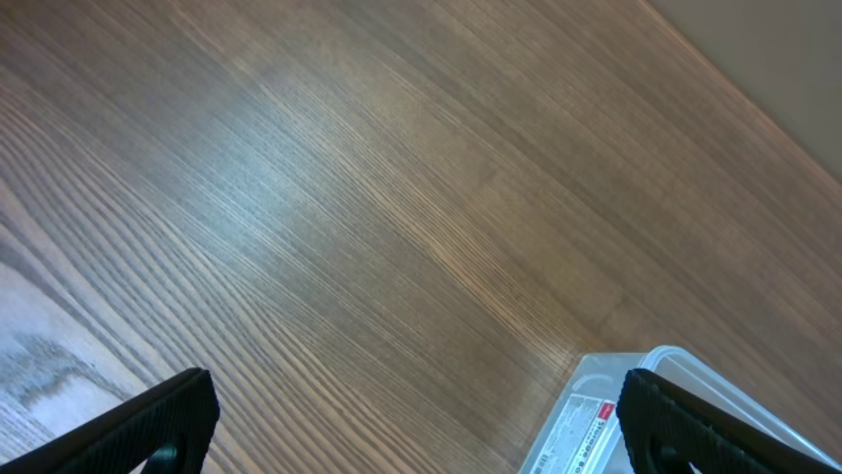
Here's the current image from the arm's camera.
to point at the container at (x=580, y=447) how must the gripper move in left right and up down
Answer in cm. Return JSON. Count right and down as positive.
Answer: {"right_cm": 10.7, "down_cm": 17.8}
Along the line the hand is pointing, how far ahead of the fingertips does the container at (x=580, y=447) lie? Answer in cm. Return JSON.
Answer: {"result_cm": 12.3}
